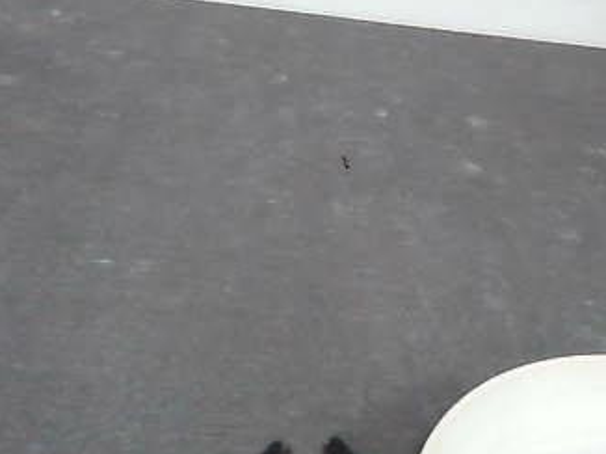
1. Tell me how far into the scene the point at (x=344, y=358) sits, measured from the camera.
I'd say 339 mm.
2. I need to know which is nearer the camera, the point at (x=450, y=272) or the point at (x=49, y=84).
The point at (x=450, y=272) is closest.
3. Please compute the straight-line distance between the point at (x=450, y=272) and the point at (x=374, y=84).
Roughly 237 mm.
